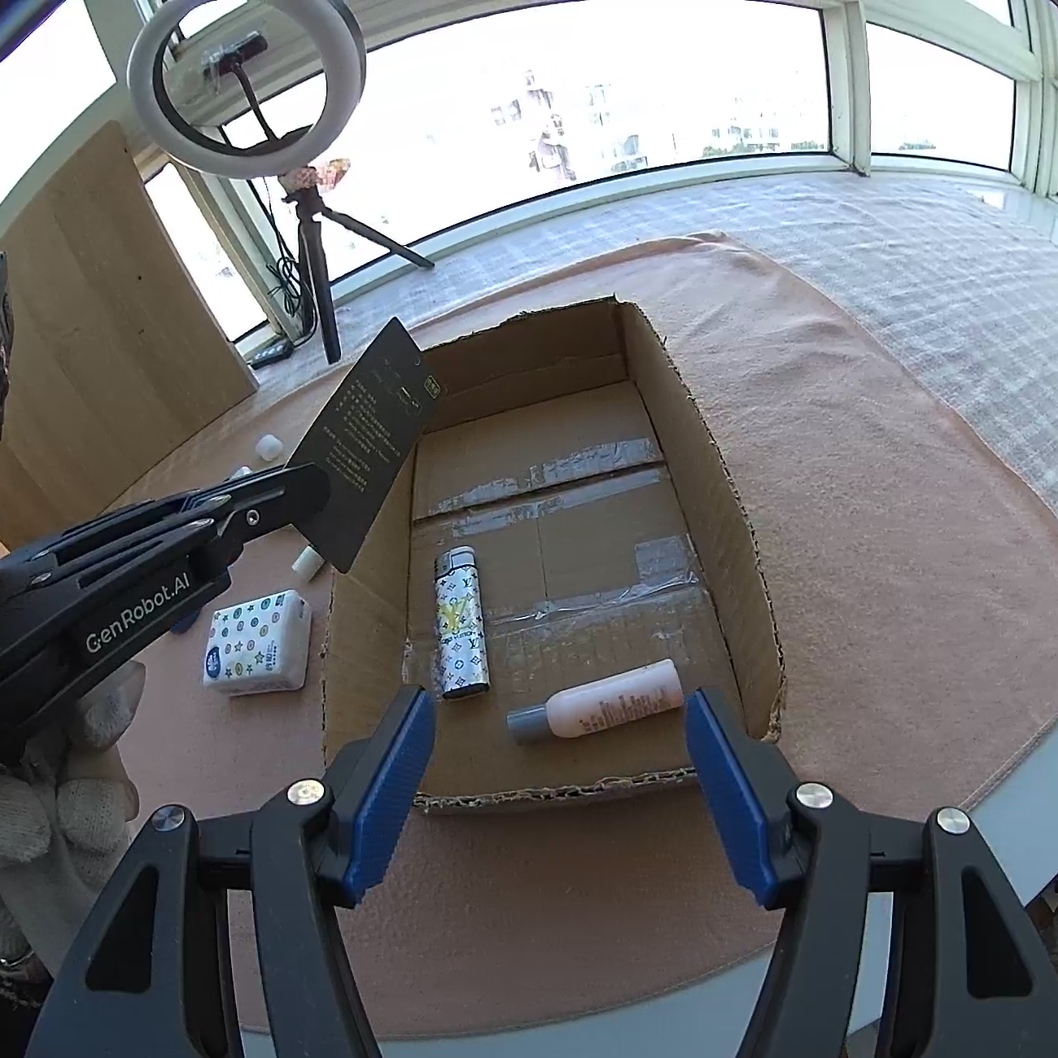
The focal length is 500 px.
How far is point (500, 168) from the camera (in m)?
0.501
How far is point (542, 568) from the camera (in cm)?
25.8
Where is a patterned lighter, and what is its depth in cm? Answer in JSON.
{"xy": [461, 623], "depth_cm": 23.5}
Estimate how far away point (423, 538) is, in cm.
28.8
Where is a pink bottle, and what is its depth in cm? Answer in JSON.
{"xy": [605, 709], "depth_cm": 19.2}
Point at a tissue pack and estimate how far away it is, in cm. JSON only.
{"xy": [260, 644], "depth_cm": 24.9}
